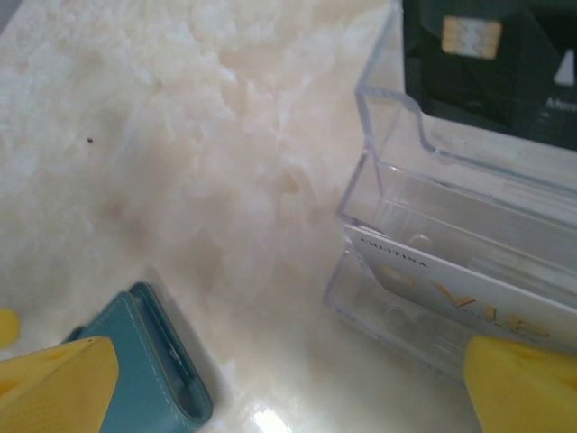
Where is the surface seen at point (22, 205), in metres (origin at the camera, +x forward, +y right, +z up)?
(0.248, -0.188, 0.011)

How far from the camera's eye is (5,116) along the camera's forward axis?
0.29 meters

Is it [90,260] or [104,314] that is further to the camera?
[90,260]

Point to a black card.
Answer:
(487, 63)

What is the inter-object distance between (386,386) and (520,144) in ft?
0.33

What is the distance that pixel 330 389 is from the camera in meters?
0.14

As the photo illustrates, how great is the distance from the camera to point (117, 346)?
15.6 cm

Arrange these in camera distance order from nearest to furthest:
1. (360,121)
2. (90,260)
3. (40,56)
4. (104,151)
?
1. (360,121)
2. (90,260)
3. (104,151)
4. (40,56)

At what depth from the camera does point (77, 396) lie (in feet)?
0.26

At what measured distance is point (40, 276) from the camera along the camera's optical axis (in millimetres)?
221

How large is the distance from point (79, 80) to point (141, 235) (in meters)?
0.15

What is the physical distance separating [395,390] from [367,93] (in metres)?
0.12

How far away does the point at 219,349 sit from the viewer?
6.22 inches

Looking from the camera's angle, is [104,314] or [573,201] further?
[104,314]

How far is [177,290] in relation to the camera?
17.6 cm

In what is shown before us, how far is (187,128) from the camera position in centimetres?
20.2

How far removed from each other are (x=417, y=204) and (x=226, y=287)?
0.09 m

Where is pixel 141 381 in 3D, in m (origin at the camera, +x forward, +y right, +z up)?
(0.145, -0.061, -0.066)

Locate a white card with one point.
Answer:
(469, 289)
